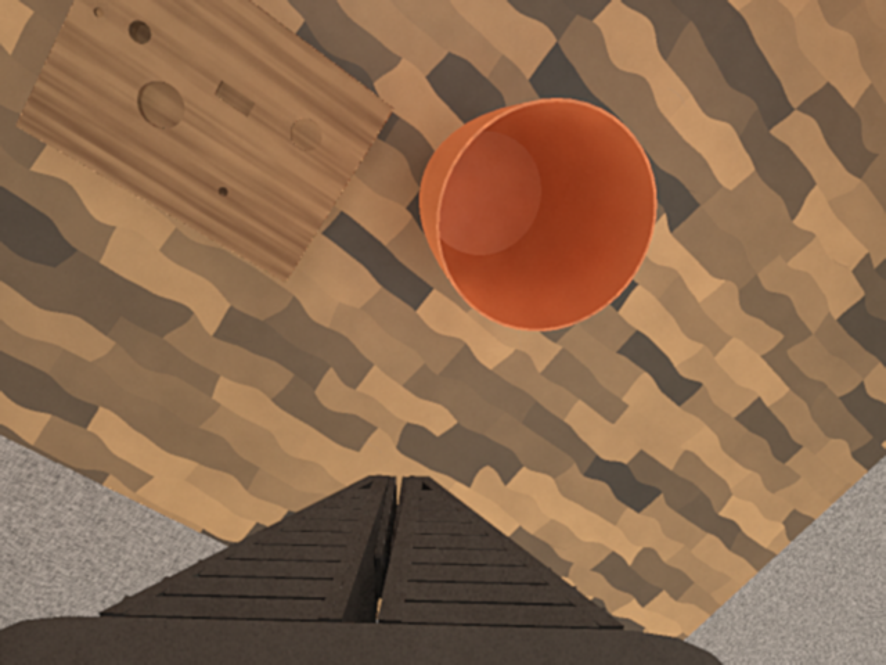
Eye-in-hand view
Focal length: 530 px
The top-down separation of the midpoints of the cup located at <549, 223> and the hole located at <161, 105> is 7.2 inches.
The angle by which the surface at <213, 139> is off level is 0 deg.
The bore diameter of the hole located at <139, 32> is 0.4 inches.
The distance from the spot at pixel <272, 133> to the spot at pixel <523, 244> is 6.4 inches.
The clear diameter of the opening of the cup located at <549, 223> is 3.7 inches.
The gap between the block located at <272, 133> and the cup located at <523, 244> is 1.2 inches.
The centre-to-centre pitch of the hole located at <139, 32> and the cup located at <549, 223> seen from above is 7.8 inches.
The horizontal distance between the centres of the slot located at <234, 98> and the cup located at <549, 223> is 5.9 inches.
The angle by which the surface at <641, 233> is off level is 90 deg.
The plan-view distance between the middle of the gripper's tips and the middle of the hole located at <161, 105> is 5.2 inches.
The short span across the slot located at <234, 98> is 0.3 inches.
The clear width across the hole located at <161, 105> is 0.9 inches.
